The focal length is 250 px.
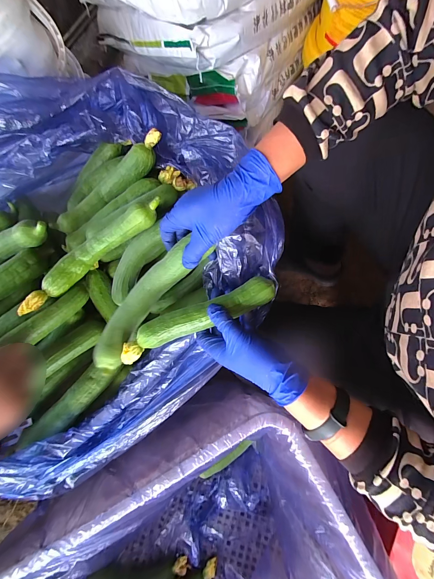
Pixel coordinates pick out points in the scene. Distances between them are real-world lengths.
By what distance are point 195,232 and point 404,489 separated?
13.58 inches

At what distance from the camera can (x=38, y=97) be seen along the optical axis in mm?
378

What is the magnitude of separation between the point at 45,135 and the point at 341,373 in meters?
0.59

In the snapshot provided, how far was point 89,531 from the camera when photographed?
1.178ft

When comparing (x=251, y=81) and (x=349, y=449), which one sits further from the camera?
(x=251, y=81)

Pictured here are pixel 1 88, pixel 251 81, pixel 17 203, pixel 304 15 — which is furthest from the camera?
pixel 304 15

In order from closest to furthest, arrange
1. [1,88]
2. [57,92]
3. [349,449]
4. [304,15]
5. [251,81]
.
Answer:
[349,449] → [1,88] → [57,92] → [251,81] → [304,15]

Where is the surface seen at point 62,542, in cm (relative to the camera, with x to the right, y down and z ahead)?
(-21.7, 35.7, 35.6)

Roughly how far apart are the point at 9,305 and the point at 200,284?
307 mm

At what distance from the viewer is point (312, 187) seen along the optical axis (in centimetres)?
41.0

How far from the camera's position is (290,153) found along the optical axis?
0.899ft

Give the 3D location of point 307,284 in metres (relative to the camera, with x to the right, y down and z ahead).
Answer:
(0.267, -0.014, 0.745)

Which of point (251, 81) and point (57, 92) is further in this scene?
point (251, 81)

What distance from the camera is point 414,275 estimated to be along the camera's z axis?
9.11 inches

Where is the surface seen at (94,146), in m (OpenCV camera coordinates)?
(-0.229, -0.267, 0.471)

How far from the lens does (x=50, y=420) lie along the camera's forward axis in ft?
1.27

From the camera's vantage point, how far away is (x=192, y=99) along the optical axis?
1.986 ft

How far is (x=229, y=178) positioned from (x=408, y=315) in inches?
9.02

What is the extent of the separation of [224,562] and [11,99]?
0.99 m

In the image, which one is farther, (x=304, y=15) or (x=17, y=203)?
(x=304, y=15)

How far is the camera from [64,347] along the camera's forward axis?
382 millimetres

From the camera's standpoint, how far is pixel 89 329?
407 millimetres

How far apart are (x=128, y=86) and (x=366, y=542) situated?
0.76 meters
